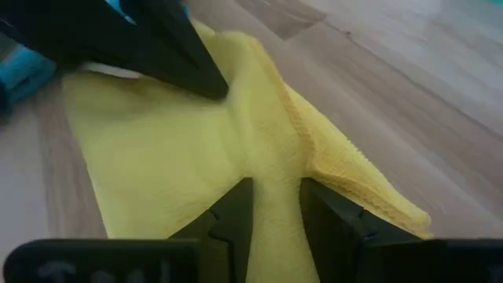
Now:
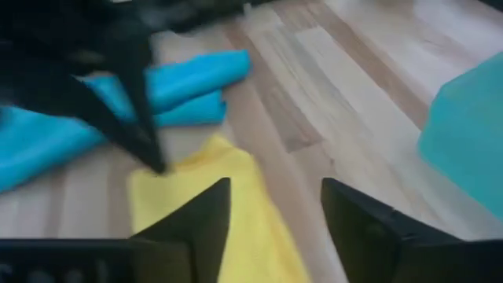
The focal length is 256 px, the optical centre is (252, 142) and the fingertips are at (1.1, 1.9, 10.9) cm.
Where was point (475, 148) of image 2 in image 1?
out of view
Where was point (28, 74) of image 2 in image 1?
out of view
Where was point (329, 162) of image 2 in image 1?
[344, 35]
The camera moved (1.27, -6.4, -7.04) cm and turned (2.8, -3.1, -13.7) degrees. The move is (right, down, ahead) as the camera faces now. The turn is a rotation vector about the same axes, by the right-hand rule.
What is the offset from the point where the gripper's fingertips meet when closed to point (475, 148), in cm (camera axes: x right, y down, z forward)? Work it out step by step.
Same point in image 1: out of view, so can't triangulate
Depth ≈ 19.0 cm
Right of the camera ≈ 16.8 cm
Down from the camera ≈ 0.4 cm
Offset = (right, down, depth) − fingertips = (16.8, 0.4, 19.0) − (1.1, 1.9, 10.9) = (15.7, -1.5, 8.1) cm
Between the fingers? no
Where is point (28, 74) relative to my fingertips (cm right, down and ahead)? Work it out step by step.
Same point in image 1: out of view, so can't triangulate
Depth ≈ 11.5 cm
Right of the camera = (x − centre x) × depth ÷ focal length = (28 − 252) × 11.5 ÷ 256 = -10.1 cm
Down from the camera = (y − centre y) × depth ÷ focal length = (74 − 142) × 11.5 ÷ 256 = -3.1 cm
Offset = (right, down, depth) − fingertips = (-10.1, -3.1, 11.5) − (1.1, 1.9, 10.9) = (-11.2, -5.0, 0.6) cm
Between the fingers? no
